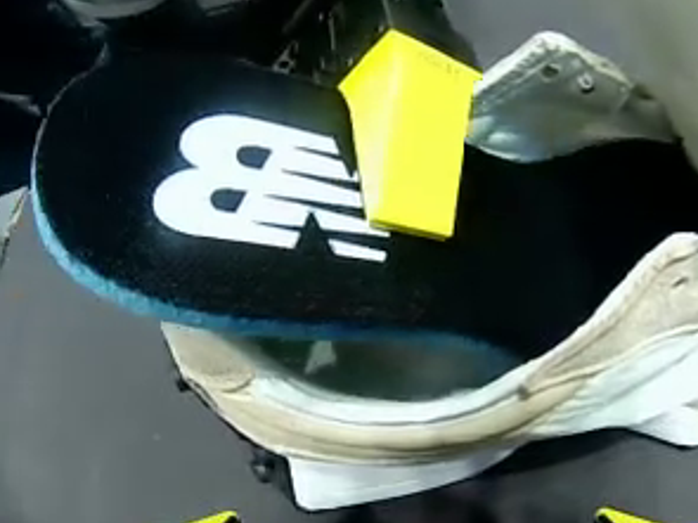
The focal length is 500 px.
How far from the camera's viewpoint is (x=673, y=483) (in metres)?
0.147

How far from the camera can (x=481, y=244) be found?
108 millimetres

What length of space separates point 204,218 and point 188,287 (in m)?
0.012

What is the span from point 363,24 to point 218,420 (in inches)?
6.62

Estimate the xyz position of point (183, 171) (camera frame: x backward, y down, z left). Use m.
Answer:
(-0.076, -0.015, 0.026)

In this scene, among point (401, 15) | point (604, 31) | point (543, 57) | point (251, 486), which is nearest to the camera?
point (401, 15)

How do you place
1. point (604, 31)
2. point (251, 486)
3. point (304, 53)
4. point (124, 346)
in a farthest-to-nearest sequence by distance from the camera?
point (604, 31)
point (124, 346)
point (251, 486)
point (304, 53)

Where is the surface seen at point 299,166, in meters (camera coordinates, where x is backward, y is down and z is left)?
(-0.090, -0.017, 0.009)

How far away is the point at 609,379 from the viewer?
9.9 cm

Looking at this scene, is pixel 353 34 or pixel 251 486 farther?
pixel 251 486

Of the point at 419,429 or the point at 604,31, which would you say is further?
the point at 604,31

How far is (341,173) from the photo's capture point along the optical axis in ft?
0.310

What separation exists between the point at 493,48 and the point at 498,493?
0.850 ft

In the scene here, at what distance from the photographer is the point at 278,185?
8.5 cm

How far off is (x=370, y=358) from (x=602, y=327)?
5.2 centimetres

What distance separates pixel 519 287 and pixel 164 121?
0.081 metres

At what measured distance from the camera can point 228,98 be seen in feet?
0.287

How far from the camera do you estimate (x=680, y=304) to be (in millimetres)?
86

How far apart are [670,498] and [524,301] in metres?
0.119

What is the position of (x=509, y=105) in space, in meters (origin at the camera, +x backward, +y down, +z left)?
(-0.135, -0.046, -0.044)

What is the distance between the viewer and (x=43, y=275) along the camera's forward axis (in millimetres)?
283

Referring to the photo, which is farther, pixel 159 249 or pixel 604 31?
pixel 604 31

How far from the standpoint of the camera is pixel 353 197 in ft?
0.309
